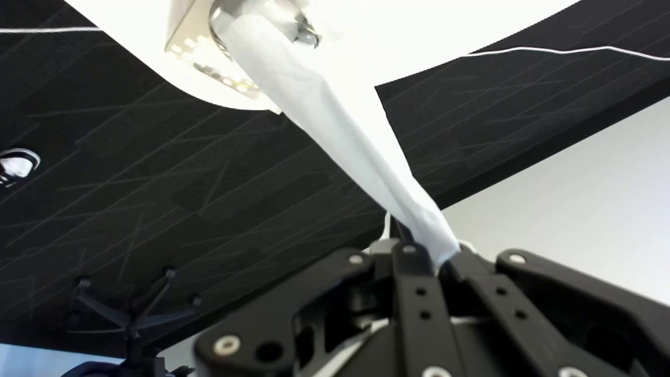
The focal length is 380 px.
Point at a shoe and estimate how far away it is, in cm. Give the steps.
Pixel: (19, 160)
Edges: (20, 148), (20, 180)
Span in the image = 180 - 148 = 32 px
Physical span ≈ 11.4 cm
Distance = focal length · physical span / span in the image = 380 · 11.4 / 32 = 135.4 cm
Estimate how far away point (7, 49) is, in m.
1.079
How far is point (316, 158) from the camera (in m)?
1.758
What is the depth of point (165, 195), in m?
1.670
